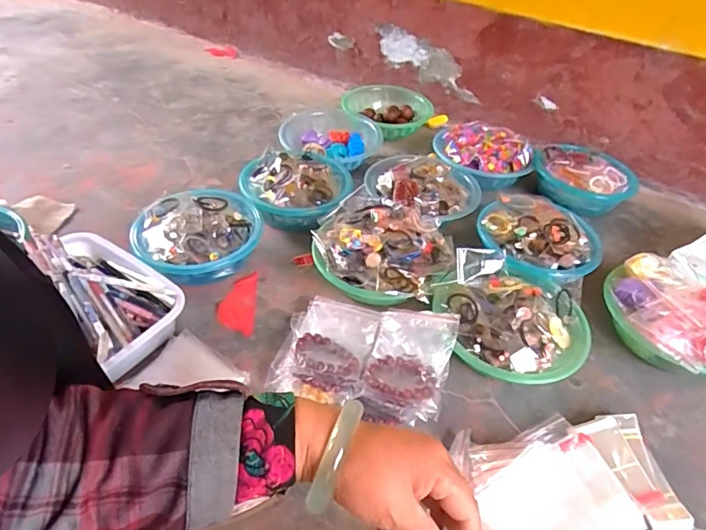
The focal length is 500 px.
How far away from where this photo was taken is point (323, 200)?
0.991 metres

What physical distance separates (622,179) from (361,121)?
0.611 m

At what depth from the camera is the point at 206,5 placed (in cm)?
168.6

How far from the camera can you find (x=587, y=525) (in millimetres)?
592

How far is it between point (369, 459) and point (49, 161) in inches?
47.84

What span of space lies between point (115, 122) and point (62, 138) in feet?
0.468

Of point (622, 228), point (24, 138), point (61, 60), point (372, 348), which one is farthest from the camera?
point (61, 60)

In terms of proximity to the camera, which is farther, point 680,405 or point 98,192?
point 98,192

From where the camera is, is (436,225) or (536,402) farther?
(436,225)

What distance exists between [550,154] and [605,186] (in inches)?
5.45

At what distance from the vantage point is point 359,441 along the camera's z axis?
12.25 inches

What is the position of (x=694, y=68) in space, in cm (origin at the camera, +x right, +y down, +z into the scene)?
(71.7, -41.1, 104.4)

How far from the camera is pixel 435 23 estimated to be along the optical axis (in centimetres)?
124.8

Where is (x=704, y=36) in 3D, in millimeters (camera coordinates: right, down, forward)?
(714, -464, 1011)

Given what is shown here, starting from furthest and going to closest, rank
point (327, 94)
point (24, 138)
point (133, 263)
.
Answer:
1. point (327, 94)
2. point (24, 138)
3. point (133, 263)

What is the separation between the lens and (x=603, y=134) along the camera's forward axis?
1.218 meters

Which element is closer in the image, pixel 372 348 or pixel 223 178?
pixel 372 348

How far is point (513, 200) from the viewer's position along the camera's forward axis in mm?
988

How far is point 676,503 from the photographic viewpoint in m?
0.645

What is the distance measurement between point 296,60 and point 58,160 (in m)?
0.777

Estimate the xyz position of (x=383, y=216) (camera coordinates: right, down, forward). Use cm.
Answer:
(5.4, -8.6, 88.7)

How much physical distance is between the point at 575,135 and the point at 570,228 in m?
0.459

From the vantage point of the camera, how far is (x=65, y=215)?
3.415 feet
